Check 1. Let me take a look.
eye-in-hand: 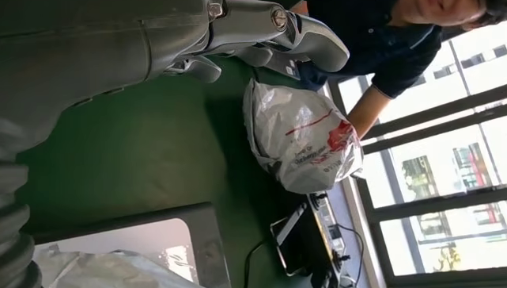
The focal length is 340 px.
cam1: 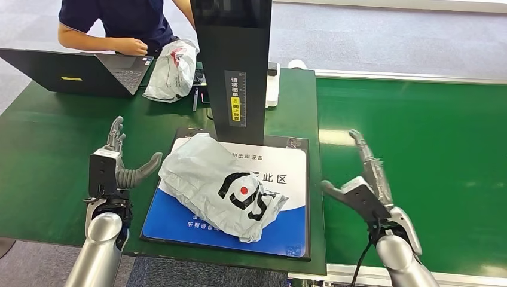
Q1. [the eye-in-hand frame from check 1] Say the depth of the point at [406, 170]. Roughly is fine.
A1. 2.9 m.

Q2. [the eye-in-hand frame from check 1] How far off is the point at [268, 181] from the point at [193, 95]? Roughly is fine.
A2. 0.2 m.

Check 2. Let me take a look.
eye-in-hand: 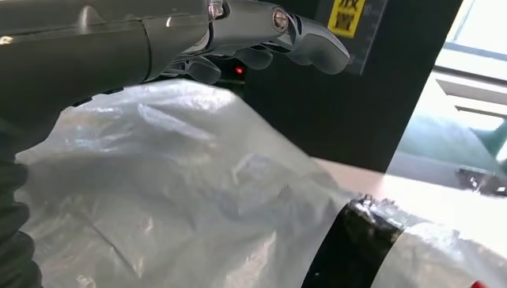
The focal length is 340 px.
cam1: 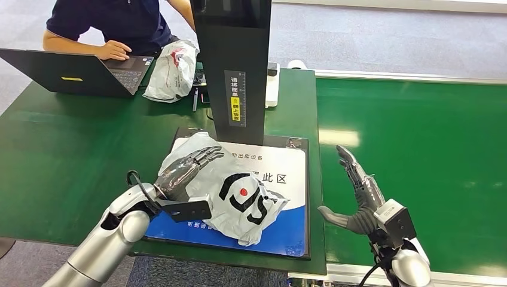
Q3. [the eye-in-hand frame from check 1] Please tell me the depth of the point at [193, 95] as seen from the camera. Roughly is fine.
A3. 0.5 m.

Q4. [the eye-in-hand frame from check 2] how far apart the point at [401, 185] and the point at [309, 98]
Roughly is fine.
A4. 0.1 m.

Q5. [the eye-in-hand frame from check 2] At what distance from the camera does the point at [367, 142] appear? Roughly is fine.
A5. 0.3 m.

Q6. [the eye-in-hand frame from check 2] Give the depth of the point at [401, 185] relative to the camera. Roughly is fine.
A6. 0.3 m.

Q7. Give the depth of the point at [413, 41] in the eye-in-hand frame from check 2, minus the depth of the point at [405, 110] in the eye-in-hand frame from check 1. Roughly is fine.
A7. -2.7 m.

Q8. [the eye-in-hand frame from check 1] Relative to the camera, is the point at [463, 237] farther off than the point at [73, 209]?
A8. Yep.

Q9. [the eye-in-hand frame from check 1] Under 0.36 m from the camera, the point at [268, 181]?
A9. Nope.

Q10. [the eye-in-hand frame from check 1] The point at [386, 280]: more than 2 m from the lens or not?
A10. Yep.

